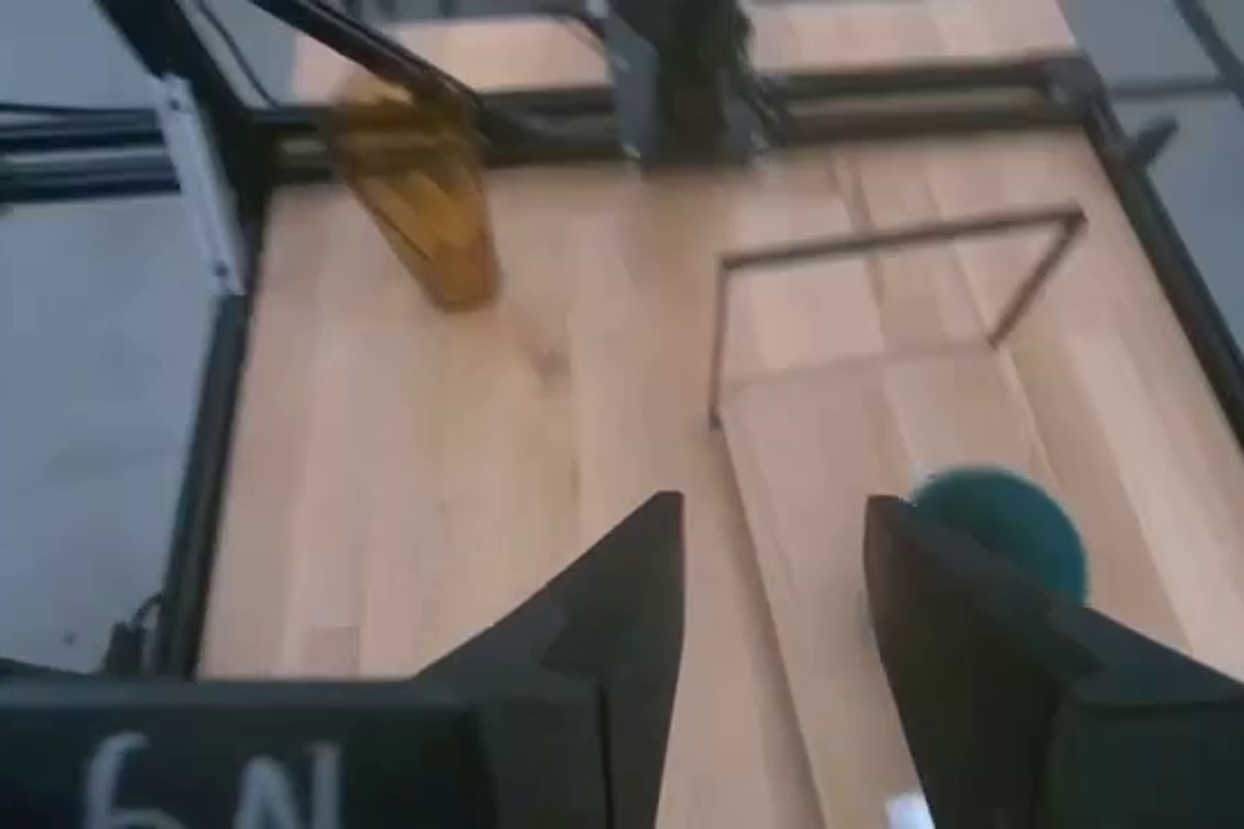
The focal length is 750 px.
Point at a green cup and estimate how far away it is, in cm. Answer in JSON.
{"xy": [977, 498], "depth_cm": 35.6}
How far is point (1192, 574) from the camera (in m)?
0.497
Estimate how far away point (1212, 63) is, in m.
2.107
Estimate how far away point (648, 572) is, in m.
0.081
